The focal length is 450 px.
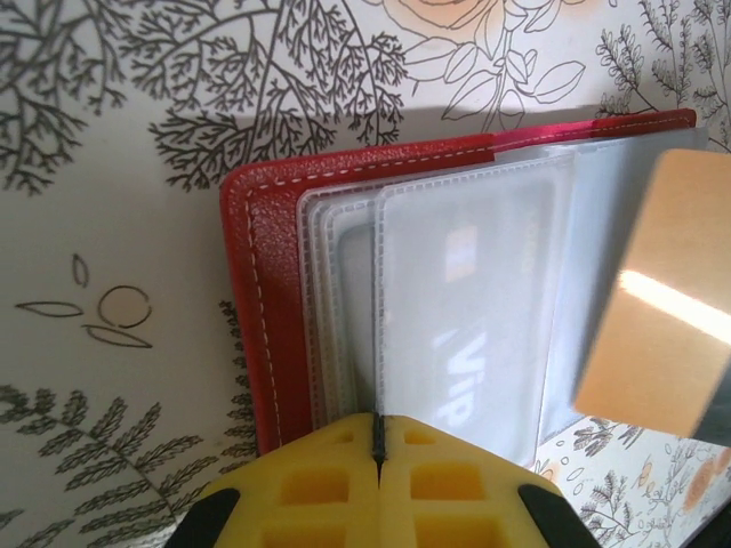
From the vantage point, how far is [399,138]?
0.090 metres

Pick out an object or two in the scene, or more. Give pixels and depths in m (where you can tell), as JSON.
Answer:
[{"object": "tan credit card", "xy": [668, 308], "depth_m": 0.122}, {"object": "clear sleeve", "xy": [457, 297]}]

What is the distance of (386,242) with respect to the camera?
8.0 cm

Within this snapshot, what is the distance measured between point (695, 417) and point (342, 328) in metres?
0.122

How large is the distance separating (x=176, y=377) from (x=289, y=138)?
0.046 meters

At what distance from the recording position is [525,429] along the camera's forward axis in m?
0.132

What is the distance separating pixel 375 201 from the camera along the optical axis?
0.077m

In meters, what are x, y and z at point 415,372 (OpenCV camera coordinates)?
(0.010, 0.021, 0.094)

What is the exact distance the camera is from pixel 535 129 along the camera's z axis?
0.356 feet

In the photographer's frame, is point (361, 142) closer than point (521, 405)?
Yes

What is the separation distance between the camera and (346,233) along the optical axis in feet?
0.250

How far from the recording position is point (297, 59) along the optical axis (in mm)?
75

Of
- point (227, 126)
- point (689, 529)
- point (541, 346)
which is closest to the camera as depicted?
point (227, 126)

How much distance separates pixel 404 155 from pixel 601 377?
0.102 metres

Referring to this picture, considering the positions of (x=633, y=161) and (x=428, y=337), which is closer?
(x=428, y=337)

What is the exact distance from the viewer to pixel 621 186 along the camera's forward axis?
12.5 centimetres

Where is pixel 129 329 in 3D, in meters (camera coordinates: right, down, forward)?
(-0.039, 0.009, 0.072)
